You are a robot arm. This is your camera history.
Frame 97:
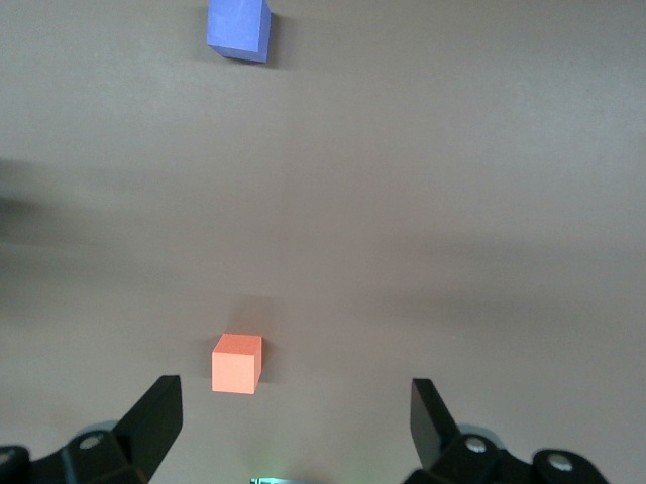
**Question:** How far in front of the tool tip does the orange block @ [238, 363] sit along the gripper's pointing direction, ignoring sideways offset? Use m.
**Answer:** 0.370 m.

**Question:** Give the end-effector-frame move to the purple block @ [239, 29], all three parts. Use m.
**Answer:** 0.083 m to the left, then 0.268 m up, then 0.308 m forward.

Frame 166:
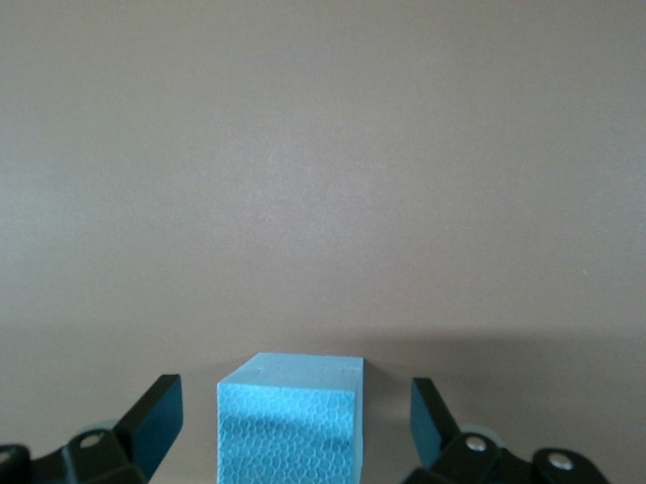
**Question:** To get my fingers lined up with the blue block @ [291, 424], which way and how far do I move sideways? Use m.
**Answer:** 0.003 m to the left.

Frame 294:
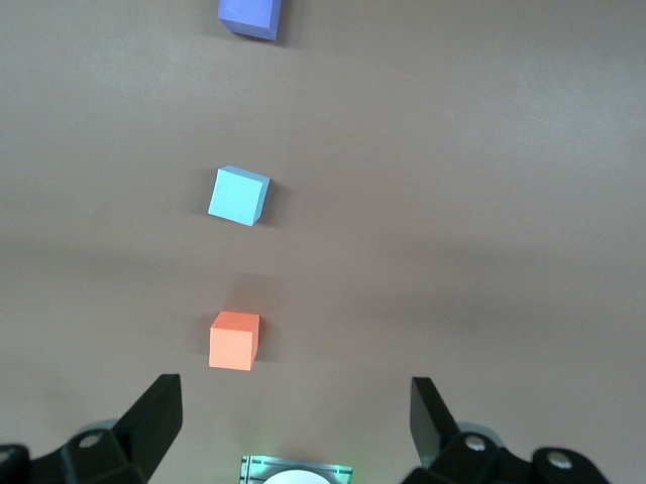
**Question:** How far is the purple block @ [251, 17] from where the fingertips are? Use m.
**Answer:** 0.430 m.

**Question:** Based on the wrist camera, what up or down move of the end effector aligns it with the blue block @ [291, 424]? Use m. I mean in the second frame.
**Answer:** 0.013 m down.

